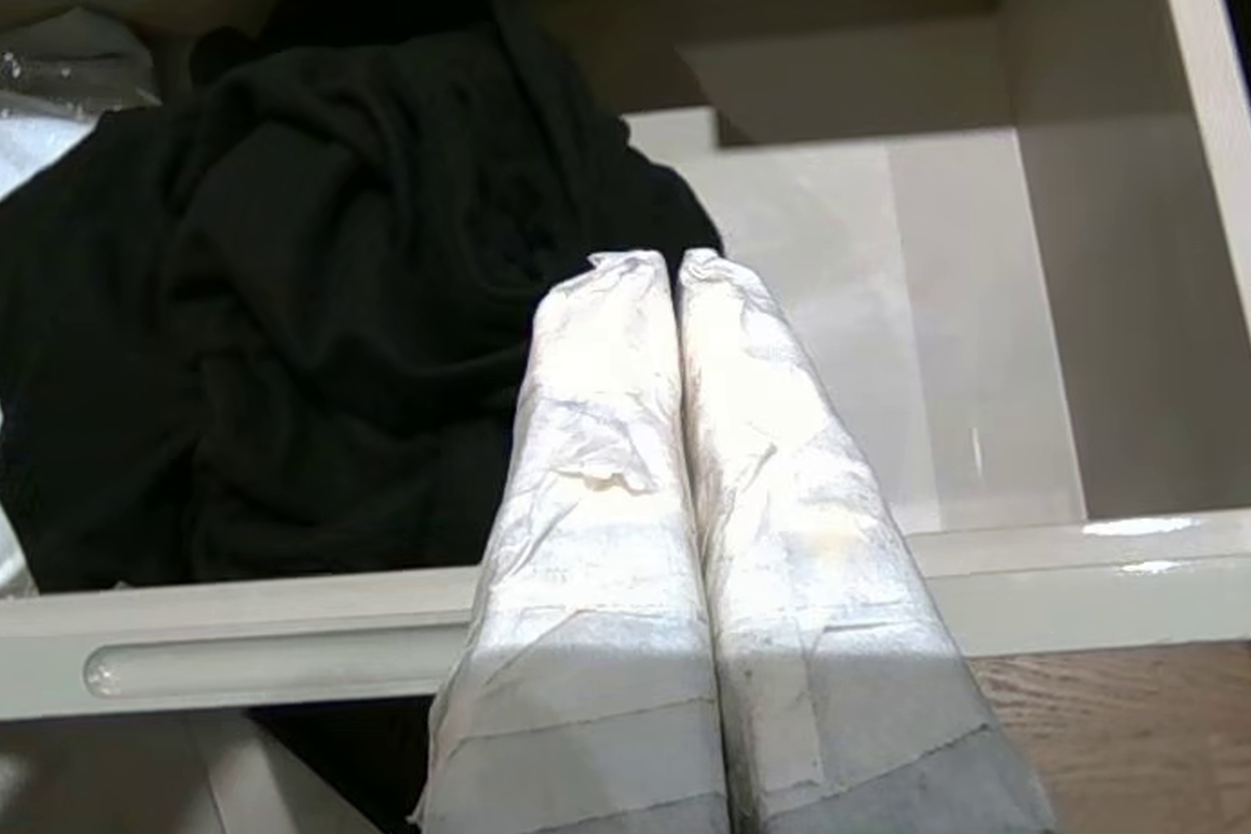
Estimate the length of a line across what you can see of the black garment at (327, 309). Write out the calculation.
Real size ≈ 25.1 cm
Edge pixels: (26, 550), (591, 98)
Size in pixels = √((591 - 26)² + (550 - 98)²) = 724 px
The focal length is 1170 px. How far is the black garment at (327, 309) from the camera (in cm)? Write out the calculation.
Depth = focal length · real size / size in pixels = 1170 · 25.1 / 724 = 40.6 cm
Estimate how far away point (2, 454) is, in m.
0.419
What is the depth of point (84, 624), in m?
0.281
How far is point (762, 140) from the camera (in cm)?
51.5
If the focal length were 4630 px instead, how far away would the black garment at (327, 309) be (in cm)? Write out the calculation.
Depth = focal length · real size / size in pixels = 4630 · 25.1 / 724 = 160.5 cm
